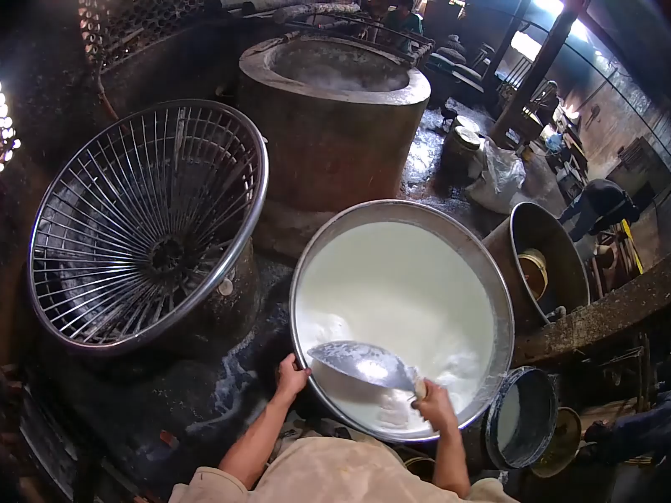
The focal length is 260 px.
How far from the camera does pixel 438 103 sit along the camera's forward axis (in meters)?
2.77

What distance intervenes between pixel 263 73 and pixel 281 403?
4.220 ft

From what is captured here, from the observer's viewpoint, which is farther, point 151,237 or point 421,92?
point 421,92

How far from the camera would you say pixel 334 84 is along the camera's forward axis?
1.10 meters

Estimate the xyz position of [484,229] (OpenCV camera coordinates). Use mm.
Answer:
(1163, -172, 1781)

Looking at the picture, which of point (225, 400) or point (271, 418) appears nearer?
point (271, 418)

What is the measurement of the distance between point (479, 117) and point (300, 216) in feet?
12.18

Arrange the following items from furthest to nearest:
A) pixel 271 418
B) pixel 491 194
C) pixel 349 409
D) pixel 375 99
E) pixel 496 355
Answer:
pixel 491 194 → pixel 375 99 → pixel 496 355 → pixel 349 409 → pixel 271 418

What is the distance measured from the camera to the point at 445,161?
2190 millimetres

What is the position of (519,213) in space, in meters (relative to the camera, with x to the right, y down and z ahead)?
(1.879, -0.392, 2.143)

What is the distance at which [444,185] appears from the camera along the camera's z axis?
83.03 inches

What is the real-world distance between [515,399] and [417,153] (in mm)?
2204

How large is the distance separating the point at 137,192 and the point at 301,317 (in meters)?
0.81

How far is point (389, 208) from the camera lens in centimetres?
88.0

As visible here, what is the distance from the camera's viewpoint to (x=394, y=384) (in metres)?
0.47

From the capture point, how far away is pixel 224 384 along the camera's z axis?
1.13 meters

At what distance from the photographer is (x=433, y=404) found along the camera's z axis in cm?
42.2

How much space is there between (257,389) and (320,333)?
2.283ft

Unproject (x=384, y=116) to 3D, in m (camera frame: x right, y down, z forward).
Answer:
(0.217, -0.603, 1.033)

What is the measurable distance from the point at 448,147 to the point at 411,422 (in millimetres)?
2349

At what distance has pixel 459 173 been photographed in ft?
7.01

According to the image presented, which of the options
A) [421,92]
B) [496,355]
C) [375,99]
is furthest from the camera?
[421,92]

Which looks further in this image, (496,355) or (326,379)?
(496,355)
